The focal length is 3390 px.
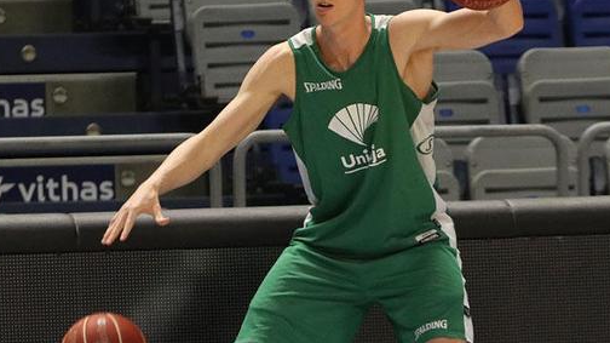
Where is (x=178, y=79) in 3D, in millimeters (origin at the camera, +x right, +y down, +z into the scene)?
(-784, -570, 21020)

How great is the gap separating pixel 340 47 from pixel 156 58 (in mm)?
10255

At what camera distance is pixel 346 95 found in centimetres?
1088

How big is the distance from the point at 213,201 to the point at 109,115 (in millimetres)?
6874

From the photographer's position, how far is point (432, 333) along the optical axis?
10.6m

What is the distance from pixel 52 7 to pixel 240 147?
9576mm

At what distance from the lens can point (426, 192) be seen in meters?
11.0

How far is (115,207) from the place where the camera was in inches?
723

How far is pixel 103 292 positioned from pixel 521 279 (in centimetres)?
153

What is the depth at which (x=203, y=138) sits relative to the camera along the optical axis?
10882 millimetres

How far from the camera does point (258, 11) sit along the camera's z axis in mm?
19879

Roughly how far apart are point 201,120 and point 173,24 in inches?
29.5

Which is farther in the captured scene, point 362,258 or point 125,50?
point 125,50

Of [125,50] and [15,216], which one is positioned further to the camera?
[125,50]

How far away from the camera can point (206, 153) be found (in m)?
10.9

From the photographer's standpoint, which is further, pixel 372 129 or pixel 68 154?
pixel 68 154

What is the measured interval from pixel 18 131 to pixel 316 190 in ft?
29.1

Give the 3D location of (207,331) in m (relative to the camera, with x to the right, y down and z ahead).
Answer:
(-0.33, 0.55, 11.58)

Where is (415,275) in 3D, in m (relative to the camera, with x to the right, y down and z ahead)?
(0.35, 0.33, 10.78)

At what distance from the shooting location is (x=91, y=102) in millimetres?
21259

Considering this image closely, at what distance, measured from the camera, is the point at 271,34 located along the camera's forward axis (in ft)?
65.6
